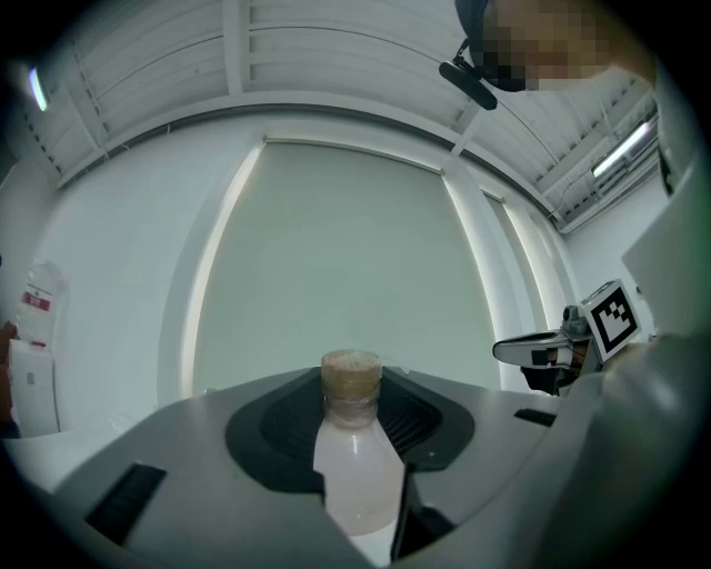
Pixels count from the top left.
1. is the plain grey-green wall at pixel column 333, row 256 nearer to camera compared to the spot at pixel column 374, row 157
Yes.
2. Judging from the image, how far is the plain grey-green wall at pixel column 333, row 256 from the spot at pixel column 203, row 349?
Around 657 millimetres.
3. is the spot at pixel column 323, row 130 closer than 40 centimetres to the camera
No.
